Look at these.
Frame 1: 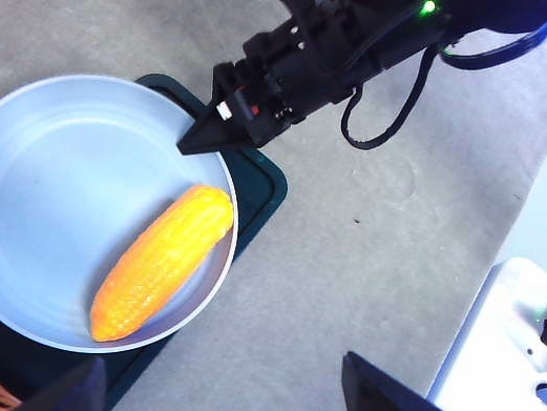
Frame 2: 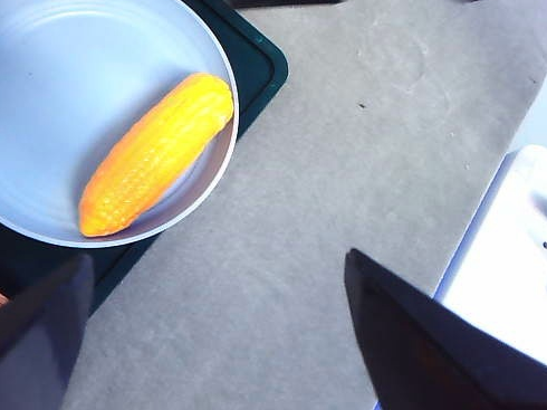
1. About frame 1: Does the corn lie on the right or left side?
left
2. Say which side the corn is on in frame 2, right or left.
left
